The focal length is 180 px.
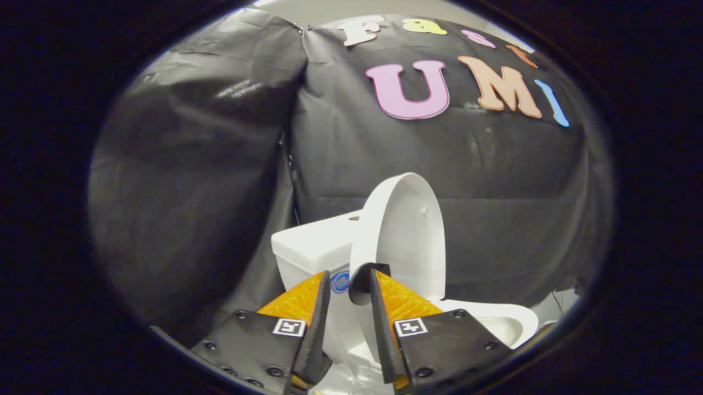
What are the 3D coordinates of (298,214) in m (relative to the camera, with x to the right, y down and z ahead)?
(-0.234, 0.045, 0.711)

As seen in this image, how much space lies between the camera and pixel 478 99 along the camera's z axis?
0.398 m

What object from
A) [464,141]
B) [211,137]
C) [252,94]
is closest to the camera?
[211,137]

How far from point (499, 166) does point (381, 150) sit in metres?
0.419

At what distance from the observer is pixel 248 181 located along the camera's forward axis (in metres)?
0.443

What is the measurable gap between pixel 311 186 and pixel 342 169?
0.471 ft

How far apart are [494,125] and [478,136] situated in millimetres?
89

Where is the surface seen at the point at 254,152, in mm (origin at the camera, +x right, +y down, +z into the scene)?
(-300, -177, 454)

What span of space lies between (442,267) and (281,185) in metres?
0.594

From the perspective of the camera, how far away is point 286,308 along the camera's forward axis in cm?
8.2

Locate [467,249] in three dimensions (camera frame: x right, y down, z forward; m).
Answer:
(0.394, 0.181, 0.531)

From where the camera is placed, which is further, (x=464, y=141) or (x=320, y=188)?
(x=320, y=188)

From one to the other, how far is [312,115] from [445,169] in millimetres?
535

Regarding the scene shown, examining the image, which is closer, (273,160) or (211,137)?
(211,137)

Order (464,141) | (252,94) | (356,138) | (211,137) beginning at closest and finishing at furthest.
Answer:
(211,137)
(252,94)
(464,141)
(356,138)

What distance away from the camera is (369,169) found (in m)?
0.609

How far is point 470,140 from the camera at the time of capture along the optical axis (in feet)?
1.523

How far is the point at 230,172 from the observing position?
379 millimetres

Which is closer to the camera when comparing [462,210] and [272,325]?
[272,325]

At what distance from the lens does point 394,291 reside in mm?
106

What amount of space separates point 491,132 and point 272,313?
0.699m

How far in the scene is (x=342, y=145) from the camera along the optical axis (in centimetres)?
61.9

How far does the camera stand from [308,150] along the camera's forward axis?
2.081 ft
